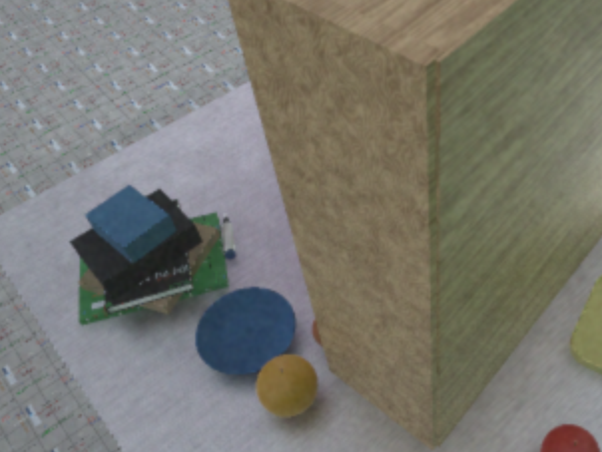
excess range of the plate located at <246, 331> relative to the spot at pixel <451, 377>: 274 mm
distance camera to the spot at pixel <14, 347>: 2022 mm
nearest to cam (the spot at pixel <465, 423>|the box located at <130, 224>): The spot at pixel <465, 423>
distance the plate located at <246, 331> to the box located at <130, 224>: 223 mm
